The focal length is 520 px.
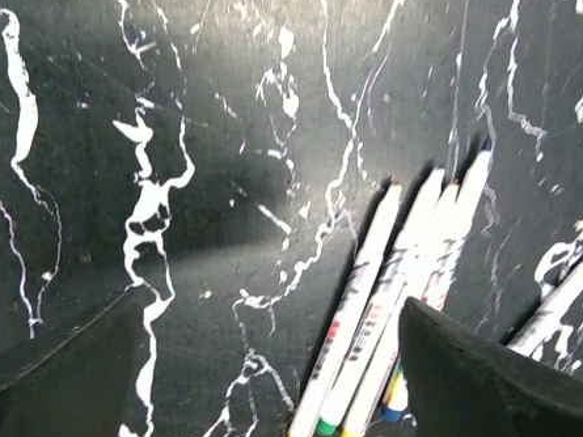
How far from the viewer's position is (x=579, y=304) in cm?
25.7

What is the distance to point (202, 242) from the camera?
0.656ft

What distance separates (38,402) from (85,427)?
2.4cm

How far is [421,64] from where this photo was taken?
200 mm

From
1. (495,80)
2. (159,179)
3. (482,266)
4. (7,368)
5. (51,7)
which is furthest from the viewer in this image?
(482,266)

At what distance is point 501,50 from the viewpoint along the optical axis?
20.6 centimetres

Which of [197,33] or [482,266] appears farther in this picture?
[482,266]

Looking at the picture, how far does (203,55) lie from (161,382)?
13.3 cm

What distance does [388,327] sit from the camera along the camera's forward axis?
22.4 centimetres

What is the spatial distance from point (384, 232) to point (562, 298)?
0.100 meters

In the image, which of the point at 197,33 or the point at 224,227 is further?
the point at 224,227

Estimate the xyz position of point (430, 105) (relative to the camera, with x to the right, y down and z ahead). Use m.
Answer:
(0.055, -0.044, 0.206)

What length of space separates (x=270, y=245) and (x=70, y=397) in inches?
4.69

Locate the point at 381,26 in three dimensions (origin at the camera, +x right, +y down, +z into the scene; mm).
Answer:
(33, -70, 192)

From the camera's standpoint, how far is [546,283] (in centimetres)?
24.8

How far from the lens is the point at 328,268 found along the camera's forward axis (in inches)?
8.53

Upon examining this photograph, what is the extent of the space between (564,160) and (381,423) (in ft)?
0.486

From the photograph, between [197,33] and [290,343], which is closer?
[197,33]

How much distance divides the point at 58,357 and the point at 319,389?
6.02 inches

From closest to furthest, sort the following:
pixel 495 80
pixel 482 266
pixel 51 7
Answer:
1. pixel 51 7
2. pixel 495 80
3. pixel 482 266

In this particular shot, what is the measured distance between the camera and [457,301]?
23.8cm

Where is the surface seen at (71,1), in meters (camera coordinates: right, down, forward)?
(-0.071, -0.070, 0.165)

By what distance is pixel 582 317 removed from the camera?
0.260 meters
